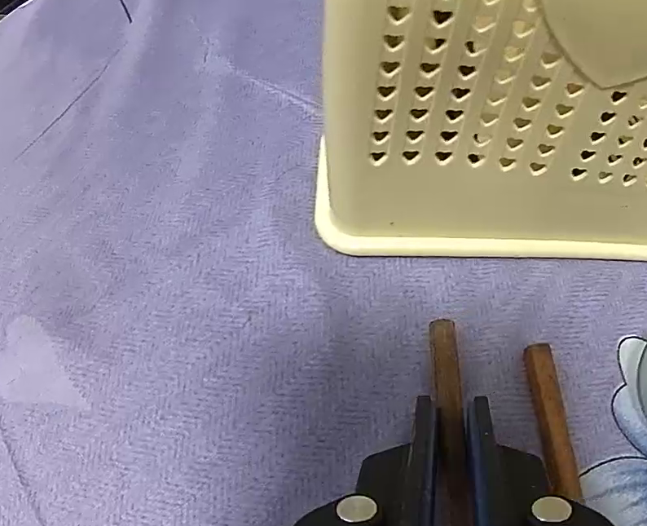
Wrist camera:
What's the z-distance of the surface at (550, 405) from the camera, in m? 0.121 m.
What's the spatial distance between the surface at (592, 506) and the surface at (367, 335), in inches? 3.1 in.
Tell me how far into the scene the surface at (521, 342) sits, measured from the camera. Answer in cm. 13.8 cm.
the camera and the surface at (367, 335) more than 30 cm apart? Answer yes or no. No.
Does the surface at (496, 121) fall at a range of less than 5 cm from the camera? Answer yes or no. No.
